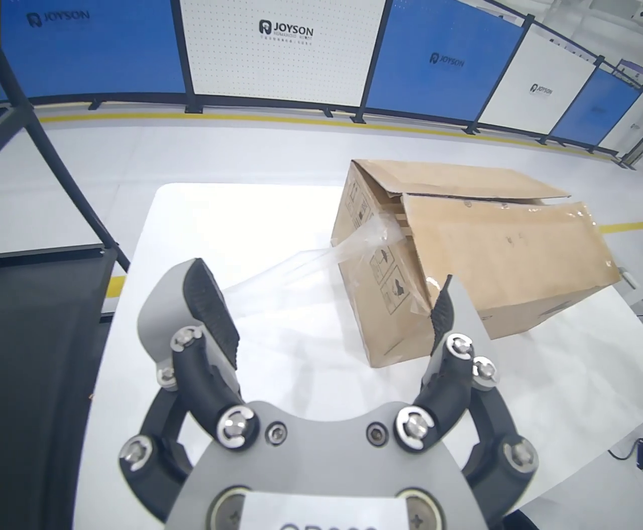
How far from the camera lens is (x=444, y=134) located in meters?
2.366

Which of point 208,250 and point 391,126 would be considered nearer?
point 208,250

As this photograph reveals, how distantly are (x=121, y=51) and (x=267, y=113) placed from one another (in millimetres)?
1087

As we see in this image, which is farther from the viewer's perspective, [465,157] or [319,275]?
[465,157]

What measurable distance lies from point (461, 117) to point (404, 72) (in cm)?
89.2

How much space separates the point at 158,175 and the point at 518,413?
180.4 centimetres

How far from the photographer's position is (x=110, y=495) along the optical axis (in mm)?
205

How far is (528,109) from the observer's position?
8.416ft

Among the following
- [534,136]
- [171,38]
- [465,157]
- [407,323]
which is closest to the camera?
[407,323]

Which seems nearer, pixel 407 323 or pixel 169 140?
pixel 407 323

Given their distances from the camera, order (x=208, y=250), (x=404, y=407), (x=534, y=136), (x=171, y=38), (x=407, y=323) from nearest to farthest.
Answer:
1. (x=404, y=407)
2. (x=407, y=323)
3. (x=208, y=250)
4. (x=171, y=38)
5. (x=534, y=136)

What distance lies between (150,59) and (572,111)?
4502 mm

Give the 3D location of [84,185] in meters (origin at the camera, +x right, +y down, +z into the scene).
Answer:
(-1.321, -0.436, 1.227)

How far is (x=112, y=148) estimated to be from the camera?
1.472 m

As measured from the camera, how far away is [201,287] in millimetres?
103

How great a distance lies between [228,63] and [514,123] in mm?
3129

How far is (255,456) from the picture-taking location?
5.2 cm

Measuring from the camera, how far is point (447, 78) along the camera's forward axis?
215.5 centimetres

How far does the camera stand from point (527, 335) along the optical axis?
1.303 feet

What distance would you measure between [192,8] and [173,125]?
0.768m

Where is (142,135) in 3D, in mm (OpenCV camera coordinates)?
(-1283, -913, 1605)

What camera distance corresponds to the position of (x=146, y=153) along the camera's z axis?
148.3 cm

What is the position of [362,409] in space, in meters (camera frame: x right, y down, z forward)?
(0.046, 0.179, 0.293)
